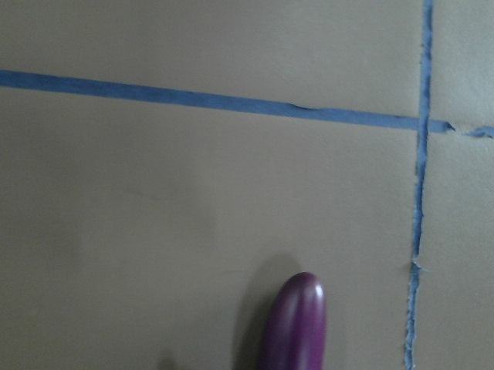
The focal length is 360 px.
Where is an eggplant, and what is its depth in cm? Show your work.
Location: (294, 337)
Edge pixels: (268, 319), (325, 325)
Apparent size = √((325 − 268)² + (325 − 319)²) = 57 px
True size ≈ 3.7 cm
Depth = focal length × true size ÷ apparent size = 360 × 3.7 ÷ 57 = 23.4 cm
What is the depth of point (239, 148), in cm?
24.6
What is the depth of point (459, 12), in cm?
29.3
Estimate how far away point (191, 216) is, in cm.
23.6
